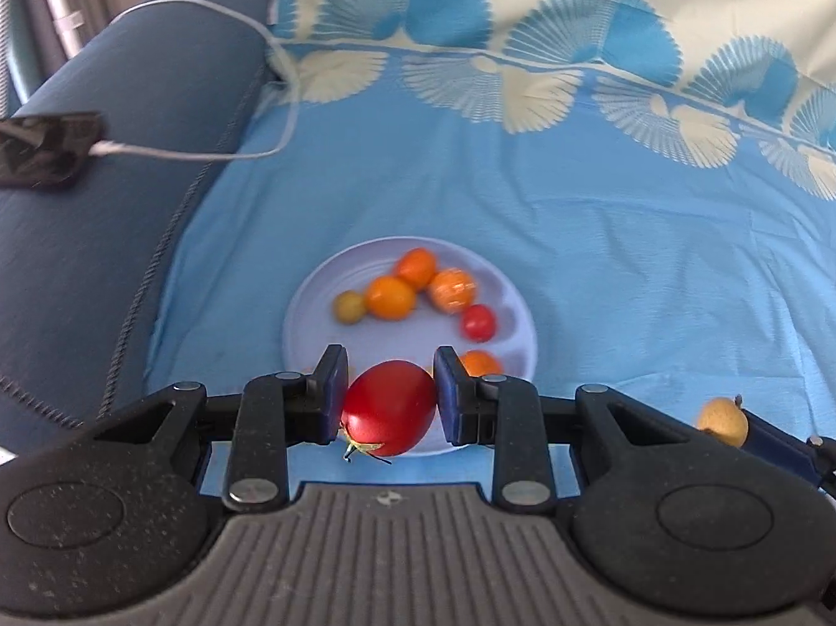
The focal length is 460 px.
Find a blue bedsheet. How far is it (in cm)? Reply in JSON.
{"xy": [624, 265], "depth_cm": 43.3}
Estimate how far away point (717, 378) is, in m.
0.34
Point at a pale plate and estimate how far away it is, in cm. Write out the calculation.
Location: (506, 289)
Endpoints: (287, 309), (528, 308)
Span in pixels = sqrt((528 - 287)^2 + (309 - 308)^2) = 241 px
True span ≈ 19.8 cm
Distance = focal length * true span / span in pixels = 460 * 19.8 / 241 = 37.8 cm
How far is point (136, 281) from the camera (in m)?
0.34
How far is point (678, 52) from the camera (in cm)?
55.1
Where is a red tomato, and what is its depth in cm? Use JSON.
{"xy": [388, 408], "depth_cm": 12.4}
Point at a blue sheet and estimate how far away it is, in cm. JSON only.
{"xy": [655, 277], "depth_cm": 42.4}
